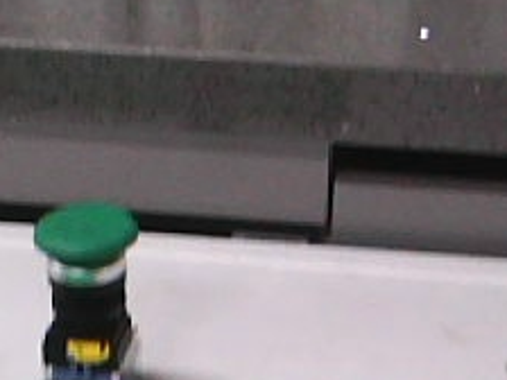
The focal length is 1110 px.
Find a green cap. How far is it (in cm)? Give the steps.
Pixel: (84, 236)
Opposite edges: (35, 236), (136, 236)
Size in pixels = 136 - 35 = 101 px
Actual size ≈ 3.6 cm
Distance = focal length × actual size / size in pixels = 1110 × 3.6 / 101 = 39.6 cm
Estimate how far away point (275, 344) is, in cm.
47.8
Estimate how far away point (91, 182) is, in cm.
56.8
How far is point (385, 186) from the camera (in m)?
0.547
